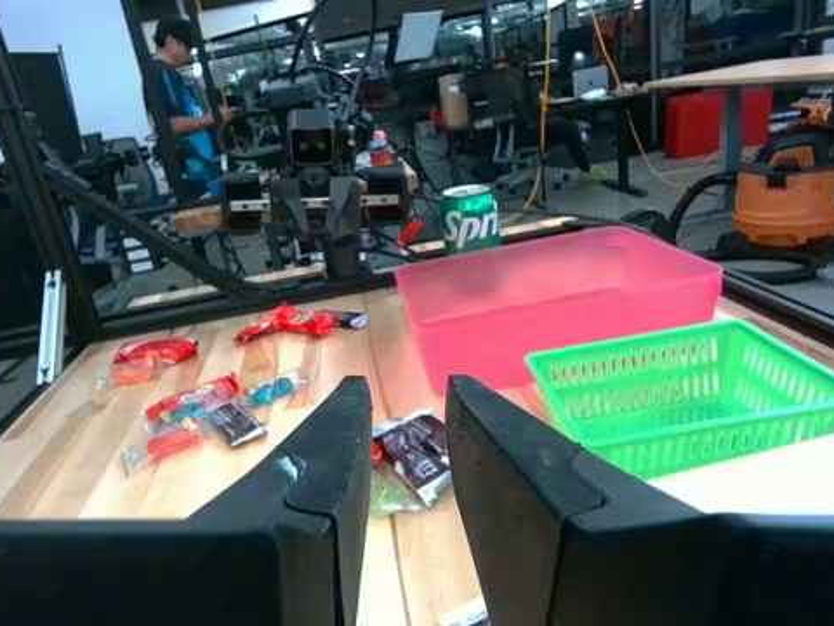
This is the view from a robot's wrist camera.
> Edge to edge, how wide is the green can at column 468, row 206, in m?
It measures about 0.061 m.
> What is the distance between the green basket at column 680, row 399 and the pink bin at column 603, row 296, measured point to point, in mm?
Close to 93 mm.
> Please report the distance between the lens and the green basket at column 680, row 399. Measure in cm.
Looks like 39.3 cm.
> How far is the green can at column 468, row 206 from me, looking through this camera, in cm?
62.7 cm.
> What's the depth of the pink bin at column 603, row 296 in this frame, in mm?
The camera is 440 mm from the pink bin at column 603, row 296.
